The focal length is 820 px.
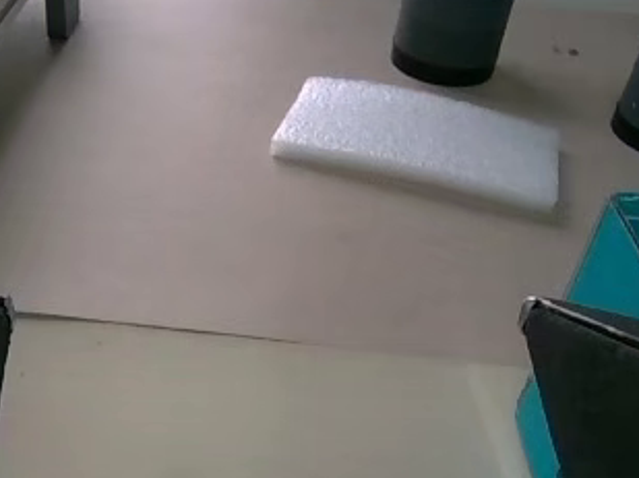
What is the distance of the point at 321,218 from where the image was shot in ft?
1.26

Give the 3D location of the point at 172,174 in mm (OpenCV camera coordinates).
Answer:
(-73, -32, 397)

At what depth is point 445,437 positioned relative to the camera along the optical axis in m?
0.28

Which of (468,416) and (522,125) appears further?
(522,125)

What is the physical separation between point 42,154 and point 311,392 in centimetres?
19.6

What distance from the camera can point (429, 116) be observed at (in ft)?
1.52

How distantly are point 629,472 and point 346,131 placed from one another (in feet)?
1.20

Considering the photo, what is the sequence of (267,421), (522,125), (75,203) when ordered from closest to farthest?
1. (267,421)
2. (75,203)
3. (522,125)

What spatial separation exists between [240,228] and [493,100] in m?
0.21

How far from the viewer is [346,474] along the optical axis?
26.2 cm

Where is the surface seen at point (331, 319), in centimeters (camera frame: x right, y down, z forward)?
(0.4, 3.2, 32.5)

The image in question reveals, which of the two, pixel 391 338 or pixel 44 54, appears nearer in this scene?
pixel 391 338

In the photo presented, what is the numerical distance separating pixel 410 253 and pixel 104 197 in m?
0.14

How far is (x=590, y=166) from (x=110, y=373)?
290mm

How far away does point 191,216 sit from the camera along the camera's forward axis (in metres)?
0.37

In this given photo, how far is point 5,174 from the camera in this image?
37.6 centimetres

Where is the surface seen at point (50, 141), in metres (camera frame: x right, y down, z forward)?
(-0.138, -0.051, 0.408)

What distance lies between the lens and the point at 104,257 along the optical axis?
33.6 centimetres

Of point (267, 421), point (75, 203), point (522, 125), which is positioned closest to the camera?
point (267, 421)

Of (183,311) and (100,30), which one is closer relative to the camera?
(183,311)

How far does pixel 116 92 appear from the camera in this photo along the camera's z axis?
460 mm

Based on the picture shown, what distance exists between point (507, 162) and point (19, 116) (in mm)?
257

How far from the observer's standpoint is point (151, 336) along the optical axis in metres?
0.30
